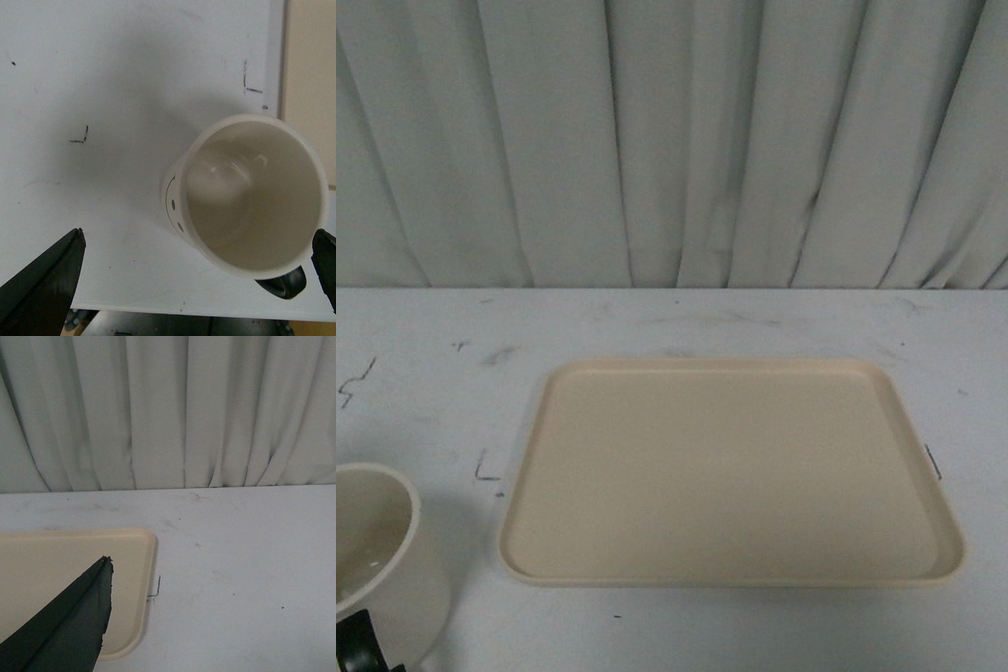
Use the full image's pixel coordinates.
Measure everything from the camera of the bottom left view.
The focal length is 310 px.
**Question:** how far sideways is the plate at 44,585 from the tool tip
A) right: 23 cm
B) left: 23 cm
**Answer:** B

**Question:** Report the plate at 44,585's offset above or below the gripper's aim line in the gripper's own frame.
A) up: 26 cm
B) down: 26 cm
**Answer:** B

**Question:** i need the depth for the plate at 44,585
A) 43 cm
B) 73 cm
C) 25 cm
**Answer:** A

